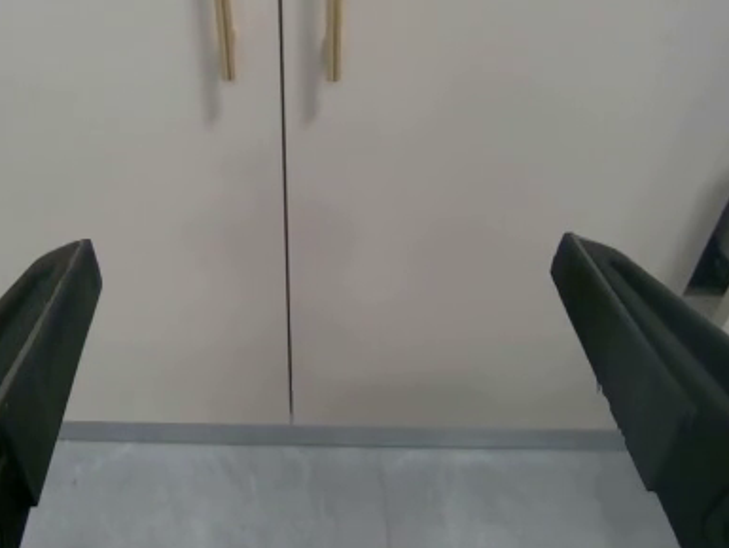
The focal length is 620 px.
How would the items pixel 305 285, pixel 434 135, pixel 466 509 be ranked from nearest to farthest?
pixel 434 135 → pixel 305 285 → pixel 466 509

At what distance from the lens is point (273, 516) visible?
2.506 ft

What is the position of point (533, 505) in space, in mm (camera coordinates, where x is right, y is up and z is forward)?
(206, -287, 803)

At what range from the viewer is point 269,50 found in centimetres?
45.7

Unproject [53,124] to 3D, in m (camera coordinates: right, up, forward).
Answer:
(-0.249, 0.121, 0.474)

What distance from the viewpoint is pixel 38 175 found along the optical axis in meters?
0.500

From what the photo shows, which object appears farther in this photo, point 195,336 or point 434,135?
point 195,336

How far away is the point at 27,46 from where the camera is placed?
43.6cm

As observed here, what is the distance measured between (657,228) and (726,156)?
76mm

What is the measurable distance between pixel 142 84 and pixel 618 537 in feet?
2.397

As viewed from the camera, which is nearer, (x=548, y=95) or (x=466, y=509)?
(x=548, y=95)

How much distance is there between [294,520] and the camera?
2.503 ft

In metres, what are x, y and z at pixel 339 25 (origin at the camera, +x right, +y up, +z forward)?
(-0.018, 0.168, 0.426)

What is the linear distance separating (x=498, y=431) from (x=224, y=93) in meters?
0.570

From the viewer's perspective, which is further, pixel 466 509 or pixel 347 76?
pixel 466 509

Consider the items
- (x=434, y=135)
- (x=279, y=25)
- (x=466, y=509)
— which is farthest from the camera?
(x=466, y=509)

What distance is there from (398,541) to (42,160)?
1.913ft

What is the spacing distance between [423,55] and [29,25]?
0.288 metres

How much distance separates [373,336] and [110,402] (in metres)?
0.312

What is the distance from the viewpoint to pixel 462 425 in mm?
747

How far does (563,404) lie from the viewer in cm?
72.7

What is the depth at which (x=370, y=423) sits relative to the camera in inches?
29.17

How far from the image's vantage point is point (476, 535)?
30.33 inches
